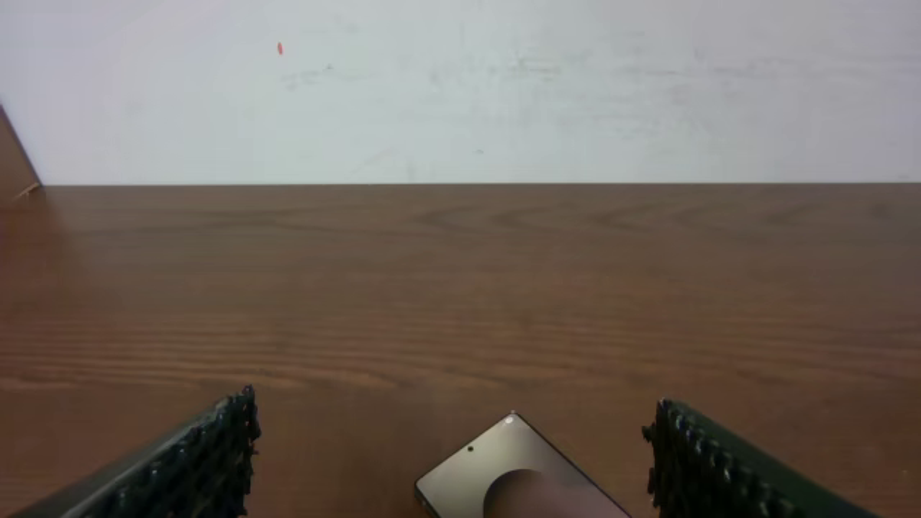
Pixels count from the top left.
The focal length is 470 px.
Input: Robot, is the phone under 9 cm from your finger tips?
[a] No [b] Yes
Output: a
